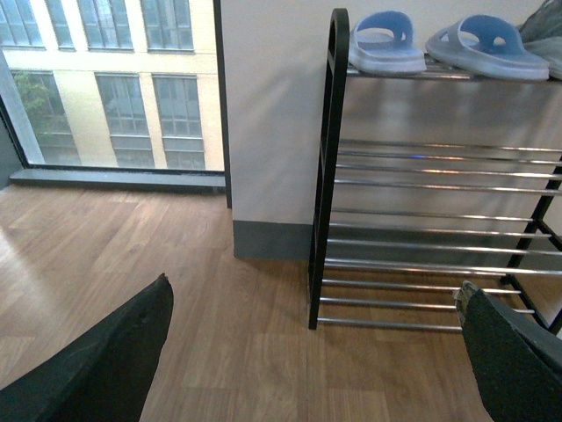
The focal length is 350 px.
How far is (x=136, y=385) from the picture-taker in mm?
78

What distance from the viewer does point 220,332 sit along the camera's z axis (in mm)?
701

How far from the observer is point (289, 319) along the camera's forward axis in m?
0.729

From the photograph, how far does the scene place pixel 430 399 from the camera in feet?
1.944

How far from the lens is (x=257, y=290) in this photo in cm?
79.9

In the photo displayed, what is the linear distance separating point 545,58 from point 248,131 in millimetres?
494

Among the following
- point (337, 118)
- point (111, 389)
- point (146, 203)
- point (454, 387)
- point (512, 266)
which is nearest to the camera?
point (111, 389)

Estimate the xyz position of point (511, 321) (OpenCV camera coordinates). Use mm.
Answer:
(52, 24, 79)

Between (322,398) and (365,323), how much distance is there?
187 millimetres

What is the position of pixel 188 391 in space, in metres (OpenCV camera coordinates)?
(-0.159, 0.302, 0.598)

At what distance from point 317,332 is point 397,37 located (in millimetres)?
545

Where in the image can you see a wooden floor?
[132,255]

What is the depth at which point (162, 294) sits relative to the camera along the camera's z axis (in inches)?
3.55

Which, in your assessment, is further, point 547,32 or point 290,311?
point 290,311

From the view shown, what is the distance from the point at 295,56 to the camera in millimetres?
624

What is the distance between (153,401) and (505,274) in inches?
30.23

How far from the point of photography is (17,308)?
0.770m

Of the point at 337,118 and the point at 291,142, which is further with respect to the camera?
the point at 291,142
